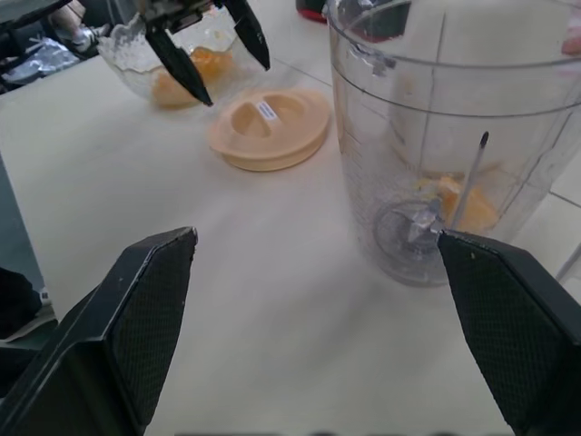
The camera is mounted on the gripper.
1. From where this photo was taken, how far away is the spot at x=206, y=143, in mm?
It's 397 mm away.
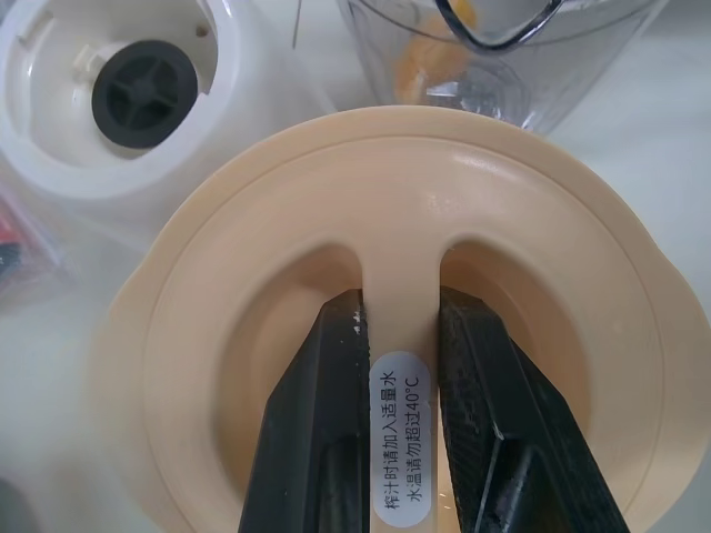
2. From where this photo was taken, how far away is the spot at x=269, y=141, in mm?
It's 97 mm away.
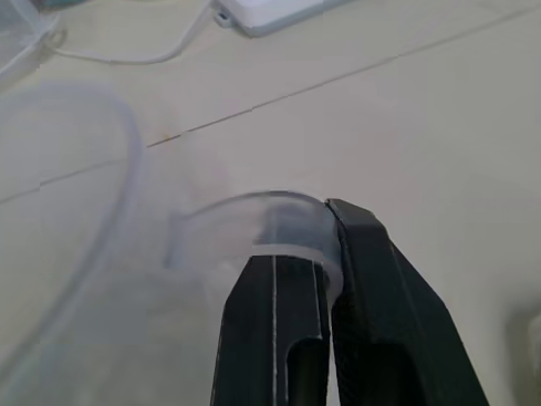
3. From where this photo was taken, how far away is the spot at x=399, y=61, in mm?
It's 267 mm away.
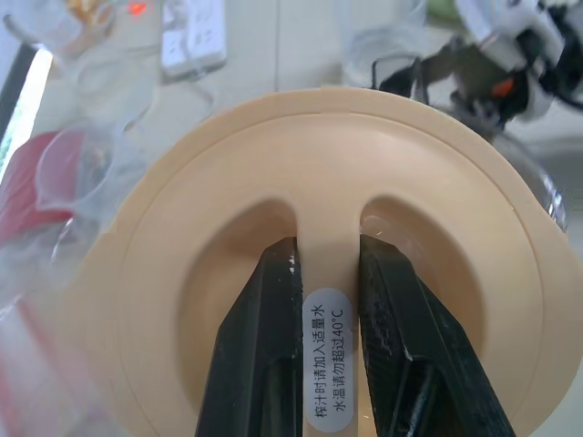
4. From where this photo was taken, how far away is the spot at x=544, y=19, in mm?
It's 199 mm away.
